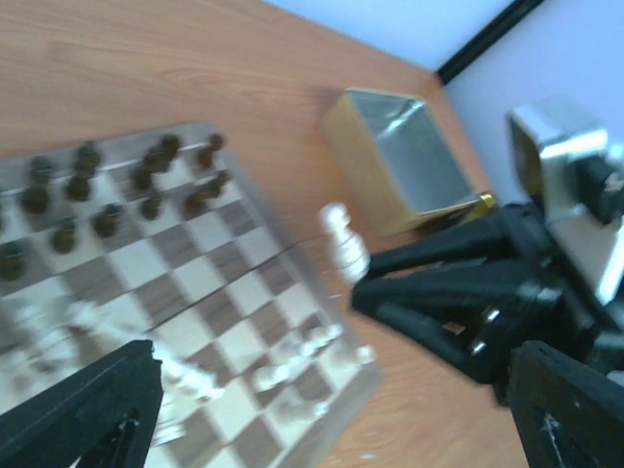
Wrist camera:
**Give the lateral move that would center the gripper on the small brown-and-cream checked wooden board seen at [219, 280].**
3.4 in left

**How far must you still advance to be level with the small brown-and-cream checked wooden board?**
About 7.4 in

